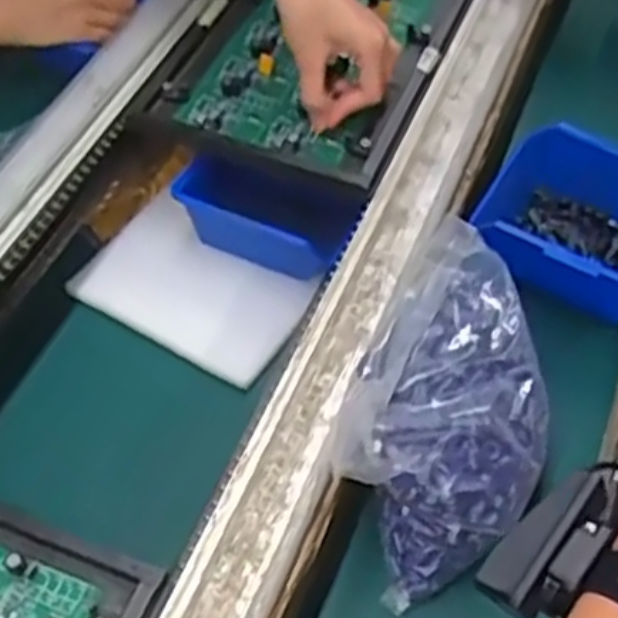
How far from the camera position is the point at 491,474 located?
0.491 m

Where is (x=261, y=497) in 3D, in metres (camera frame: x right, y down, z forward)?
(-0.025, 0.099, 0.487)

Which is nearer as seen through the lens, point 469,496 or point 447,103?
point 469,496

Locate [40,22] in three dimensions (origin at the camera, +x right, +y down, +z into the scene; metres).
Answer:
(-0.221, -0.236, 0.765)

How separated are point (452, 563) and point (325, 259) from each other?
0.236m

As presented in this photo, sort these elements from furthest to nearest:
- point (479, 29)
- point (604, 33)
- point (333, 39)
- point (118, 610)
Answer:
point (604, 33) > point (479, 29) > point (333, 39) > point (118, 610)

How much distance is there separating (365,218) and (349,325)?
0.091 meters

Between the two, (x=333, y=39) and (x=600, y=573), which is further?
(x=333, y=39)

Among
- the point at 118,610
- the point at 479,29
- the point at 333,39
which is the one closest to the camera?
the point at 118,610

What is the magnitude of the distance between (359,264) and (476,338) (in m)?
0.104

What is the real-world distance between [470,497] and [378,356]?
3.51 inches

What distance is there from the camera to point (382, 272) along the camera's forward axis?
57.4 cm

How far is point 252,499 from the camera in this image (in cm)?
48.7

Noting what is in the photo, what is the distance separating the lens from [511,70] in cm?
67.8

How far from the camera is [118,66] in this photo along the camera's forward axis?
69.4 cm

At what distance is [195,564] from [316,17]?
1.160 feet

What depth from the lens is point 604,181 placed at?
2.122 ft

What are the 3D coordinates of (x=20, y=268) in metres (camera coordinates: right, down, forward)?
(-0.188, -0.027, 0.610)

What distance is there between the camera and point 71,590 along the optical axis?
1.542 ft

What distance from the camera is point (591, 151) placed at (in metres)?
0.638

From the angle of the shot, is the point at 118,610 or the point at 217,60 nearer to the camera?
the point at 118,610

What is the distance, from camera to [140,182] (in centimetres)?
74.1

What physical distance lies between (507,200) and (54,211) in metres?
0.336
